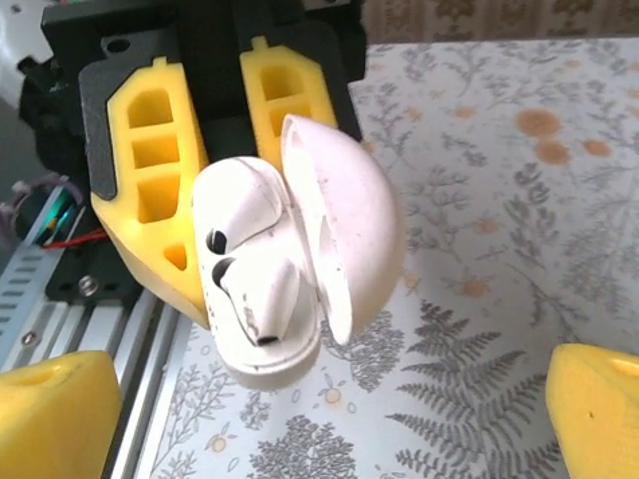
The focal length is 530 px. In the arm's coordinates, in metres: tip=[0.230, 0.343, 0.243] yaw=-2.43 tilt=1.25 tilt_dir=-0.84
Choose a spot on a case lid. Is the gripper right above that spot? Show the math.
Case lid: pixel (341, 191)
Going straight down, the gripper lands at: (332, 373)
Offset right in the image ≈ 0.003 m
Offset up in the image ≈ 0.024 m
Image right, in the arm's axes = (cos(yaw), sin(yaw)) = (cos(-2.43), sin(-2.43)) = (-0.757, -0.653)
Image up, in the arm's axes = (-sin(yaw), cos(yaw)) = (0.653, -0.757)
Move = offset right × image right + offset up × image up = 0.003 × (-0.757, -0.653) + 0.024 × (0.653, -0.757) = (0.013, -0.020) m
Goal = tip + move = (0.230, 0.343) + (0.013, -0.020) = (0.243, 0.323) m
Distance to move = √(0.013² + (-0.020)²) = 0.024 m
Lined up (within 0.02 m)? 0.024 ≥ 0.02, so no
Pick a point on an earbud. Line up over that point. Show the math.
Earbud: pixel (261, 281)
Going straight down, the gripper lands at: (332, 373)
Offset right in the image ≈ -0.012 m
Offset up in the image ≈ 0.013 m
Image right, in the arm's axes = (cos(yaw), sin(yaw)) = (cos(-2.43), sin(-2.43)) = (-0.757, -0.653)
Image up, in the arm's axes = (-sin(yaw), cos(yaw)) = (0.653, -0.757)
Move = offset right × image right + offset up × image up = -0.012 × (-0.757, -0.653) + 0.013 × (0.653, -0.757) = (0.018, -0.002) m
Goal = tip + move = (0.230, 0.343) + (0.018, -0.002) = (0.248, 0.341) m
Distance to move = √(0.018² + (-0.002)²) = 0.018 m
Already lined up (within 0.02 m)? 0.018 < 0.02, so yes
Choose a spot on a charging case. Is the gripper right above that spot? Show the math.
Charging case: pixel (338, 231)
Going straight down, the gripper lands at: (332, 373)
Offset right in the image ≈ 0.002 m
Offset up in the image ≈ 0.015 m
Image right, in the arm's axes = (cos(yaw), sin(yaw)) = (cos(-2.43), sin(-2.43)) = (-0.757, -0.653)
Image up, in the arm's axes = (-sin(yaw), cos(yaw)) = (0.653, -0.757)
Move = offset right × image right + offset up × image up = 0.002 × (-0.757, -0.653) + 0.015 × (0.653, -0.757) = (0.008, -0.013) m
Goal = tip + move = (0.230, 0.343) + (0.008, -0.013) = (0.238, 0.330) m
Distance to move = √(0.008² + (-0.013)²) = 0.015 m
Lined up (within 0.02 m)? 0.015 < 0.02, so yes
